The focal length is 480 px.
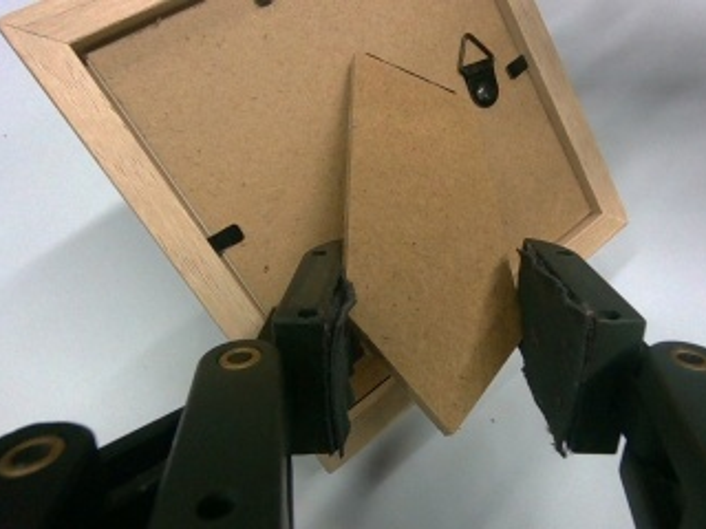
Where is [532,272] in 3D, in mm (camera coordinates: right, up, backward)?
(32, -1, -84)

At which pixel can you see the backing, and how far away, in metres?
(223, 122), 0.103 metres

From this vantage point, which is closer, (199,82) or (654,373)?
(654,373)

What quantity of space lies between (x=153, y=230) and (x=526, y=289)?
7.2 centimetres

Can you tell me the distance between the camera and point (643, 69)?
0.681 feet

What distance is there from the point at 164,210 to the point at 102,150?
0.048 feet

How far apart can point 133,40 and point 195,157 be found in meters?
0.025

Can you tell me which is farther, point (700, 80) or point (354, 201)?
point (700, 80)

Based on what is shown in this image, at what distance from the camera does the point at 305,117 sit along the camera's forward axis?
0.353 feet

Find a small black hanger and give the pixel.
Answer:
[482, 69]

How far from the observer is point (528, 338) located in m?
0.085

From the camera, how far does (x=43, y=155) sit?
213 millimetres

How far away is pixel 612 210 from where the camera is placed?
147mm

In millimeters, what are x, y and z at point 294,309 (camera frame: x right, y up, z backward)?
(-9, -7, -72)

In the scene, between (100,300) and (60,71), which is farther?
(100,300)

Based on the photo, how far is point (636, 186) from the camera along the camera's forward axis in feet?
0.583

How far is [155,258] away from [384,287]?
0.423 feet

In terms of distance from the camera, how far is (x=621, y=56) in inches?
8.38

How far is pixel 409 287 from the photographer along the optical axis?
0.081 m
